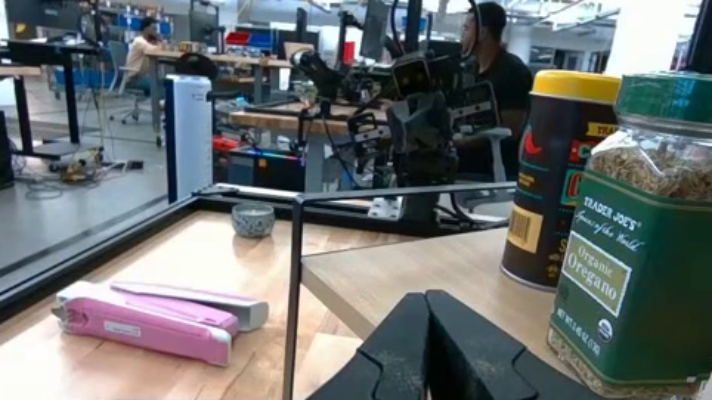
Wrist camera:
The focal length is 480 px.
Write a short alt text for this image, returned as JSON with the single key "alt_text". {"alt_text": "Gripper's view of a wooden tabletop with household items in a busy robotics workspace"}
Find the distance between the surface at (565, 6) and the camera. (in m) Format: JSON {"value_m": 3.91}
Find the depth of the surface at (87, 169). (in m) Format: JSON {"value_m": 4.18}
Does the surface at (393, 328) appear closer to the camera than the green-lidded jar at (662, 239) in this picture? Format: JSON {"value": true}
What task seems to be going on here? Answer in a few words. Robotic manipulation of tabletop objects
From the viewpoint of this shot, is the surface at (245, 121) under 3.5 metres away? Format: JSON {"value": true}
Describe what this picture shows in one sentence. A black gripper points over a wooden work surface holding a pink stapler-like tool, a small grey bowl and containers including a Trader Joe's oregano jar, with robotic equipment and people in a workshop behind.
